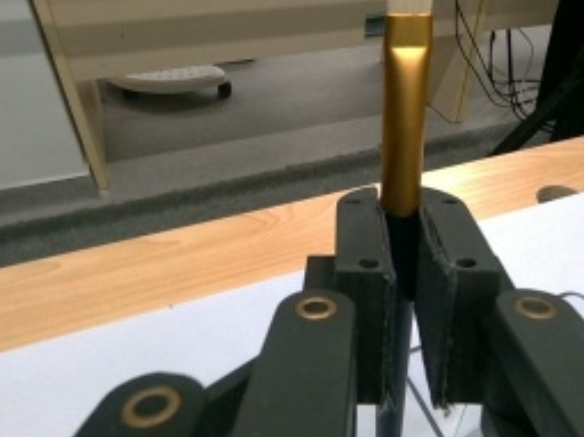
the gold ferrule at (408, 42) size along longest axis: 4 cm
